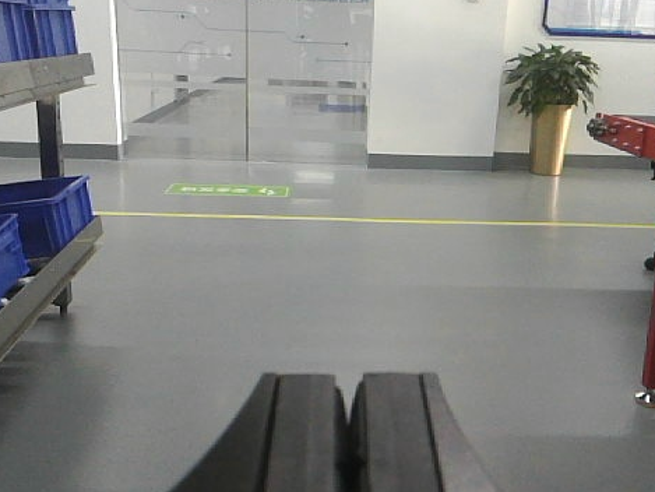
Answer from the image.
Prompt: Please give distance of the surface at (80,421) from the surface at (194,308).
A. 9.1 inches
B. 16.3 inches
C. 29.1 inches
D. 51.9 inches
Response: C.

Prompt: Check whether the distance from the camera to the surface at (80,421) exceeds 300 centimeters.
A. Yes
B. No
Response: B.

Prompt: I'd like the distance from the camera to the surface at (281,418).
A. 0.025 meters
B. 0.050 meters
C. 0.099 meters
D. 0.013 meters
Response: C.

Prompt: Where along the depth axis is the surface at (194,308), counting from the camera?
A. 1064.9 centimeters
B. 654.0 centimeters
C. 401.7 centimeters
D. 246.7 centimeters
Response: D.

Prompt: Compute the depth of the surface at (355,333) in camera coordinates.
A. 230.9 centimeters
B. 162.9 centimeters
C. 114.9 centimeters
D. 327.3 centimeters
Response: A.

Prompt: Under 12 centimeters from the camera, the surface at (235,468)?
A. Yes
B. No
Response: A.

